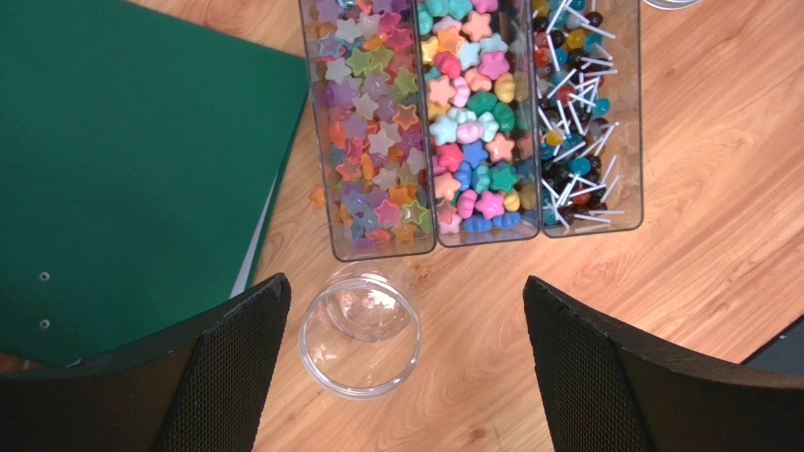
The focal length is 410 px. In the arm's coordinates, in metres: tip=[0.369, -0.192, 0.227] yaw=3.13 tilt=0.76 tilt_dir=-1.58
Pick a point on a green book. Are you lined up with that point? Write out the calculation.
Green book: pixel (152, 105)
Going straight down, the gripper lands at: (409, 225)
Error right in the image ≈ -0.202 m
Error up in the image ≈ 0.095 m
Image right, in the arm's axes = (cos(yaw), sin(yaw)) = (cos(3.13), sin(3.13)) = (-1.000, 0.012)
Image up, in the arm's axes = (-sin(yaw), cos(yaw)) = (-0.012, -1.000)
Move = error right × image right + error up × image up = -0.202 × (-1.000, 0.012) + 0.095 × (-0.012, -1.000) = (0.201, -0.097) m
Target = tip + move = (0.369, -0.192) + (0.201, -0.097) = (0.570, -0.289) m
Length of the move = √(0.201² + (-0.097)²) = 0.223 m
Lined up (within 0.02 m)? 0.223 ≥ 0.02, so no
